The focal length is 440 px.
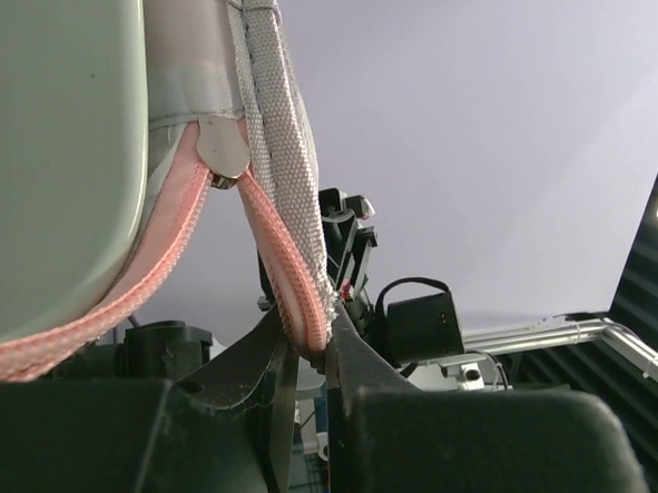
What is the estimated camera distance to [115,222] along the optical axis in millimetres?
78

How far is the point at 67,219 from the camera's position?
0.078m

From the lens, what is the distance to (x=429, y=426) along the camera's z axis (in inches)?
1.27

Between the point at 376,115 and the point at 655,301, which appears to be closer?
the point at 376,115

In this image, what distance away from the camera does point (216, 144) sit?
0.090 metres

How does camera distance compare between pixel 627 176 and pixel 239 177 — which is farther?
pixel 627 176

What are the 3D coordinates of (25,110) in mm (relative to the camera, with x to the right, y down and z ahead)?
(-57, -25, 81)

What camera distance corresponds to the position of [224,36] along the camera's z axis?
3.63 inches

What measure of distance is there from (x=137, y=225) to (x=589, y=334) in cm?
108.2

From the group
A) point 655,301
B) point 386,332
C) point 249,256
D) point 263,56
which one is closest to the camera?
point 263,56

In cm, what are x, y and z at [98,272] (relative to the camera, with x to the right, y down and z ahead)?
(-4.0, 0.4, 7.5)

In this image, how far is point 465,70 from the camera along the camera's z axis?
66.4 cm

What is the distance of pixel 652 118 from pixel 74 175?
3.081 ft

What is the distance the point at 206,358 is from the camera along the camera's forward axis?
0.429 metres

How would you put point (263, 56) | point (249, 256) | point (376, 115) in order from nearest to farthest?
point (263, 56) → point (376, 115) → point (249, 256)

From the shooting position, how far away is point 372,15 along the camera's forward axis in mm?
608

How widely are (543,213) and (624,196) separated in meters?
0.166

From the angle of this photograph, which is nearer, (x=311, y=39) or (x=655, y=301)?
(x=311, y=39)

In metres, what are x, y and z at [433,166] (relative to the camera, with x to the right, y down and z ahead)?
(0.173, -0.133, 0.726)

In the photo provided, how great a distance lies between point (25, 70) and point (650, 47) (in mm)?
891

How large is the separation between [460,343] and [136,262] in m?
0.326

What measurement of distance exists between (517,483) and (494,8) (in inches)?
29.02

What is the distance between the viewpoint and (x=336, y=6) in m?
0.595
